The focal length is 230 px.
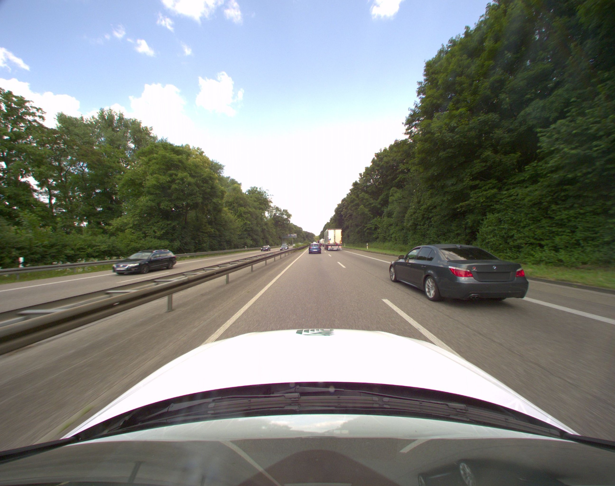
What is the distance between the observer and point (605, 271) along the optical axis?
817 centimetres

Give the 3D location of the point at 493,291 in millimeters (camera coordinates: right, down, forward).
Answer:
(3299, 888, 4169)

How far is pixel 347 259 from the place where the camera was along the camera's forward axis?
66.7 feet

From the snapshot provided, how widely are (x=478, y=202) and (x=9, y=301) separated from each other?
23.8m

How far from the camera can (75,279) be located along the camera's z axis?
13205 millimetres

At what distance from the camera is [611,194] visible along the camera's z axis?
29.5ft

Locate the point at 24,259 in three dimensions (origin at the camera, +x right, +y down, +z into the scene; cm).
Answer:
(-1651, 103, 1323)

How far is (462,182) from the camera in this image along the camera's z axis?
1626 cm

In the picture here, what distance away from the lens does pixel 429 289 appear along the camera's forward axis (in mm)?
5975

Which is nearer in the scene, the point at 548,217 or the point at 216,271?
the point at 216,271

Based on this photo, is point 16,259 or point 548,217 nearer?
point 548,217

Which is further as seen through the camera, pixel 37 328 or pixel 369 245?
pixel 369 245

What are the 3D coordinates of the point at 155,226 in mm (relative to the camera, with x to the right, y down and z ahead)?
(-19753, -1836, 29125)

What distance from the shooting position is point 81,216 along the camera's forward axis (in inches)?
1599

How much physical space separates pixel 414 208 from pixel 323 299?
22.8 meters

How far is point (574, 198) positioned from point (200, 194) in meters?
33.4

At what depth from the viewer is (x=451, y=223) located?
2033 cm

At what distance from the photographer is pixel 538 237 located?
11809 millimetres

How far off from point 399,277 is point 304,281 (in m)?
3.53

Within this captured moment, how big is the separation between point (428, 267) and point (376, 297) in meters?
1.58

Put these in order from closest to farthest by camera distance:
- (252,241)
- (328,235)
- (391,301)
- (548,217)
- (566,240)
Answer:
(391,301) → (566,240) → (548,217) → (328,235) → (252,241)

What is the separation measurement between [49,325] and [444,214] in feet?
71.8

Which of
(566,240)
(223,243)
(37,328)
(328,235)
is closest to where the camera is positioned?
(37,328)
